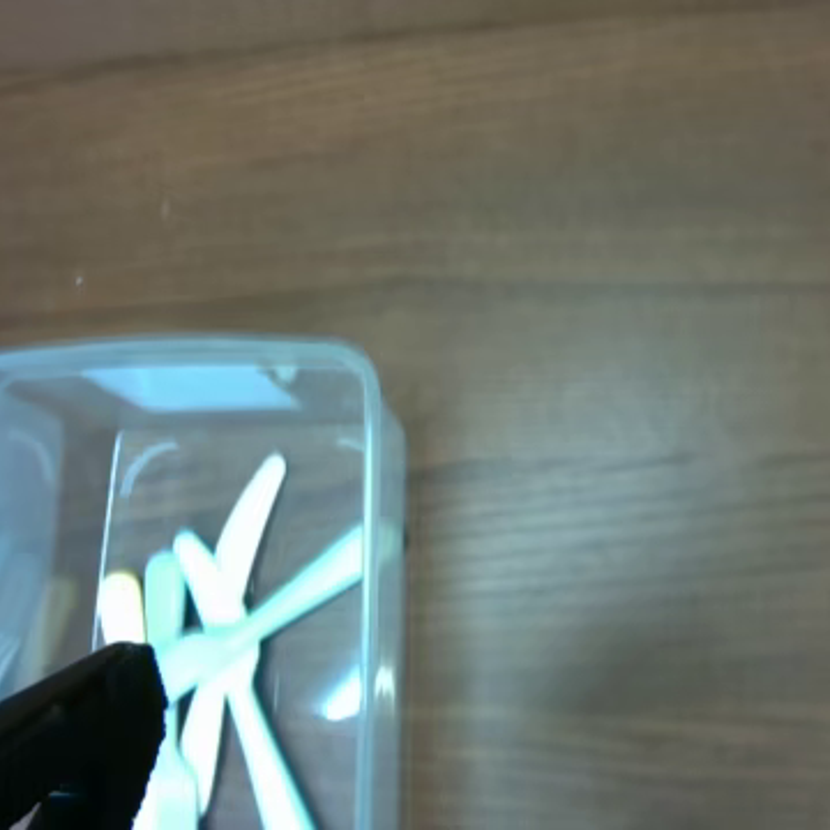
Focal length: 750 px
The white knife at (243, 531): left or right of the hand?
left
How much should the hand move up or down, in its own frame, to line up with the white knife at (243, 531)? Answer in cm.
13.9 down
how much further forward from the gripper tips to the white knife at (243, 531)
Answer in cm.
24.3
